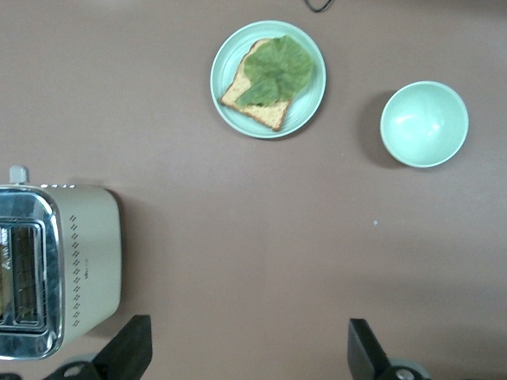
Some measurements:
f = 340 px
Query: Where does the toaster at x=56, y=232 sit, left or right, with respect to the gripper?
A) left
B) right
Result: A
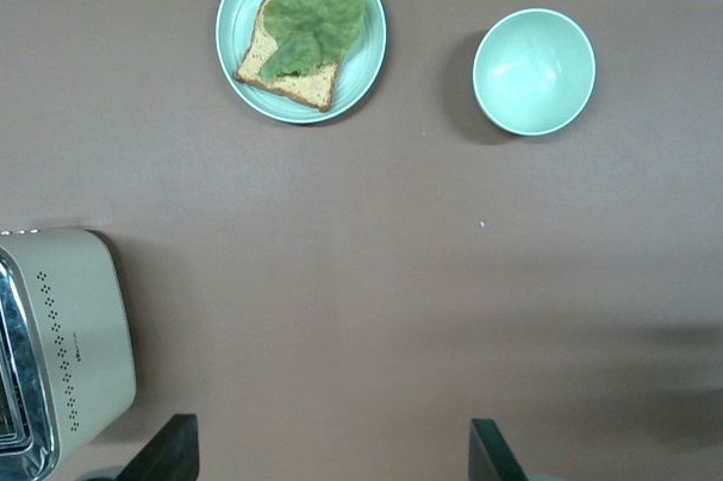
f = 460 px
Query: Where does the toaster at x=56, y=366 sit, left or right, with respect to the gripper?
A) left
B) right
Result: A
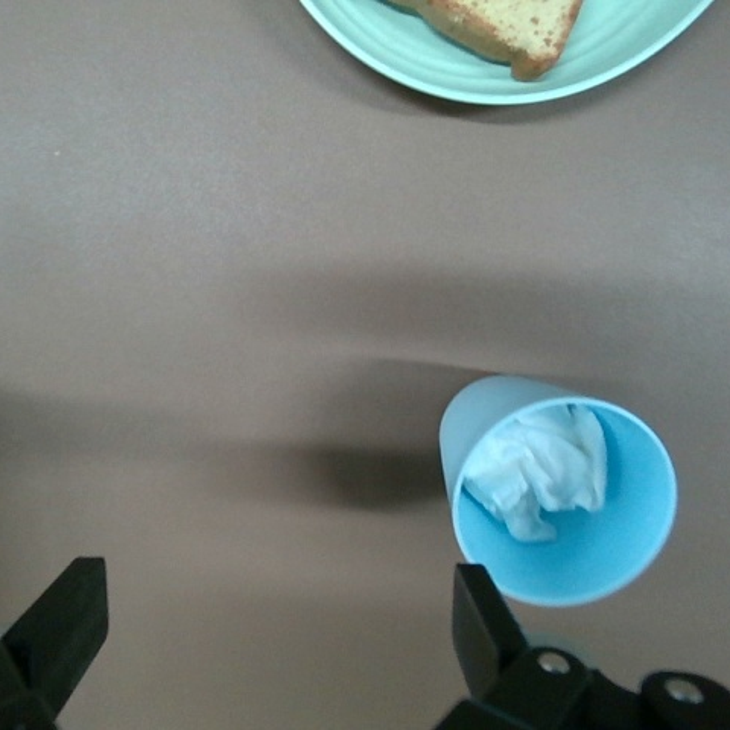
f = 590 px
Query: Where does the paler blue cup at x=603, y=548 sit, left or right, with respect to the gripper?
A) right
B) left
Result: A
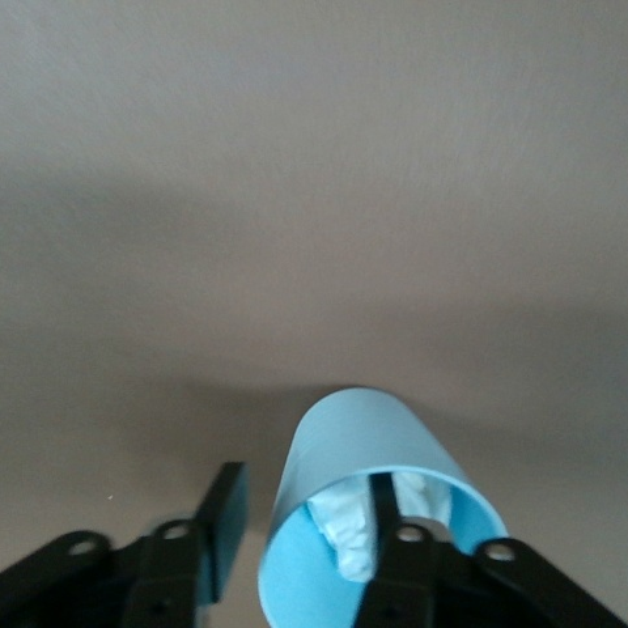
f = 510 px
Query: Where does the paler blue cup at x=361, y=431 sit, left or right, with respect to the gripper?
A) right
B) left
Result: A
